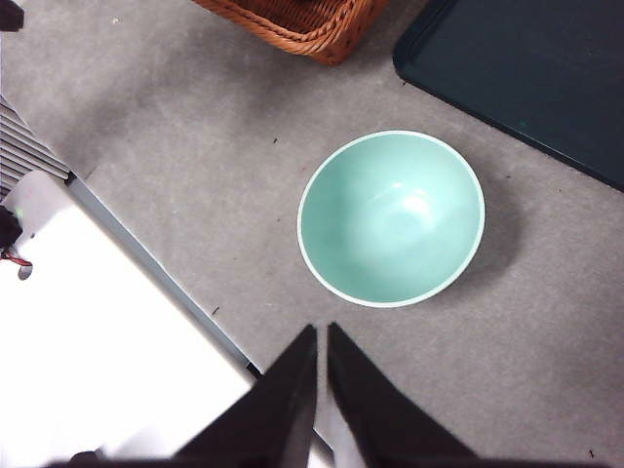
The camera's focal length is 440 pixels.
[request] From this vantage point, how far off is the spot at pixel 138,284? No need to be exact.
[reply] Looks like 40 cm.
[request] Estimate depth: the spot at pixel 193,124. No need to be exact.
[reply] It's roughly 44 cm from the lens.
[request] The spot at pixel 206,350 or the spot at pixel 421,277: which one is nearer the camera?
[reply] Going with the spot at pixel 421,277.
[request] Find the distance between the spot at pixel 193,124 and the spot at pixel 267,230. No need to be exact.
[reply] approx 15 cm
